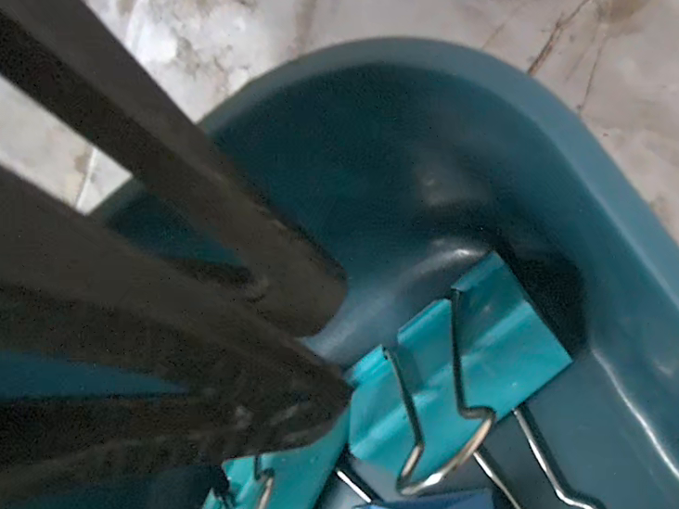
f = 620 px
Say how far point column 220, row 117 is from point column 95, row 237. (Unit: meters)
0.050m
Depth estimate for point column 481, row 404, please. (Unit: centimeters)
14.4cm
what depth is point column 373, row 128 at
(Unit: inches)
5.2in
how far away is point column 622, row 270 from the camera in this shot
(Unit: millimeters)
96mm
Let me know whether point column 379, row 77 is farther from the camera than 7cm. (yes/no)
Yes
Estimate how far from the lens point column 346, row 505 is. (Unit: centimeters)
16.2cm
